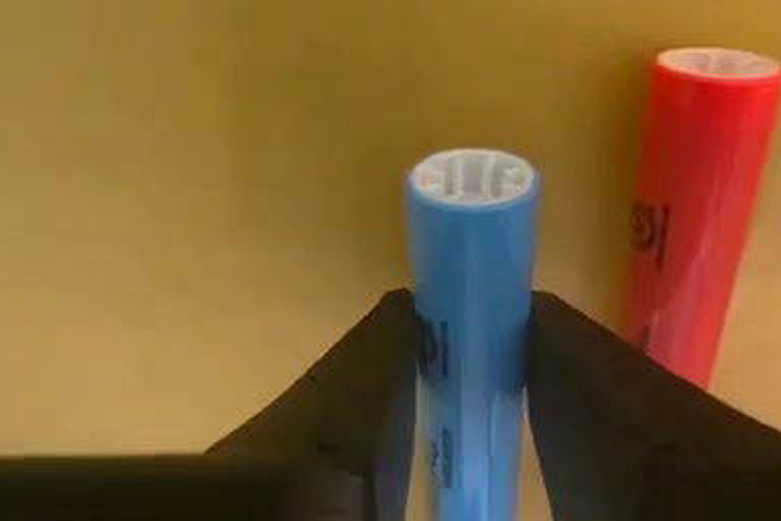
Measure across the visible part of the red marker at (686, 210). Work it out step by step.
Real size: about 1.7 cm
Opposite edges: (636, 199), (749, 225)
Size in the image = sqrt((749 - 636)^2 + (225 - 199)^2) = 116 px
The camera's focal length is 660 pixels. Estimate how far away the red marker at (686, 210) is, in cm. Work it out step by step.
Depth = focal length * real size / size in the image = 660 * 1.7 / 116 = 9.7 cm
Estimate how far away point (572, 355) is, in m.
0.081
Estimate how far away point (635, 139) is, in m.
0.110
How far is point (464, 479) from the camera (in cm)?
10.7
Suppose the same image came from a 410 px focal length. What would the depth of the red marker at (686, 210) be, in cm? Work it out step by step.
Depth = focal length * real size / size in the image = 410 * 1.7 / 116 = 6.0 cm
